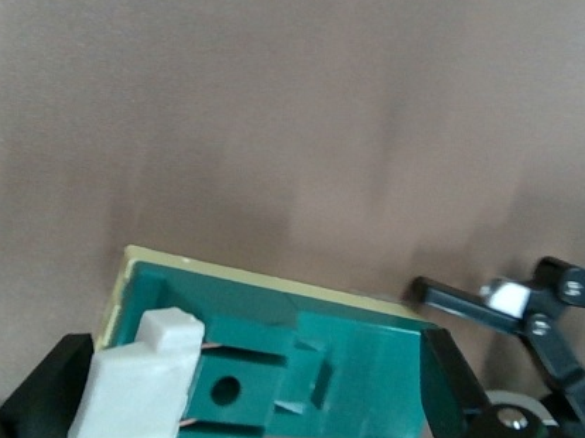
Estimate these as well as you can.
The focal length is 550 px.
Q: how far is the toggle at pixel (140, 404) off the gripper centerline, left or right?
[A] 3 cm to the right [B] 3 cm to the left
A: B
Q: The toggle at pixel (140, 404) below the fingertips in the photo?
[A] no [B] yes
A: B
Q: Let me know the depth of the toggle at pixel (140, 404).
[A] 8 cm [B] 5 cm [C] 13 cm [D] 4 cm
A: C
